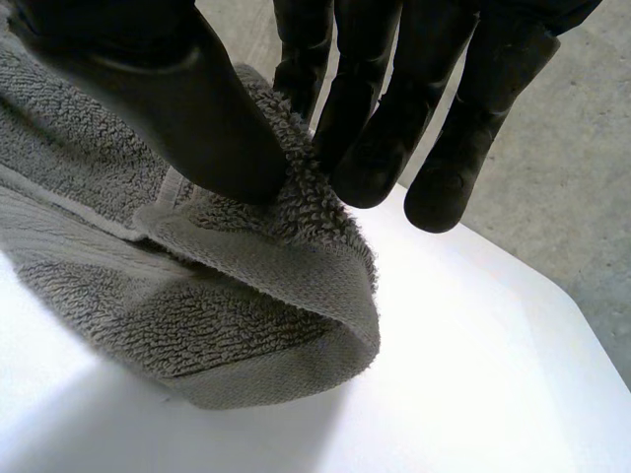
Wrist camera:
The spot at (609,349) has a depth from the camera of 621 millimetres.
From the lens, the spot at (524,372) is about 309 millimetres away.
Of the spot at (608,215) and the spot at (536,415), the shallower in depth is the spot at (536,415).
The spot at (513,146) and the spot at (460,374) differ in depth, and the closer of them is the spot at (460,374).
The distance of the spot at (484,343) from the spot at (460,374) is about 68 millimetres.
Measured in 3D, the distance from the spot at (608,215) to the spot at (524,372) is 394 millimetres.
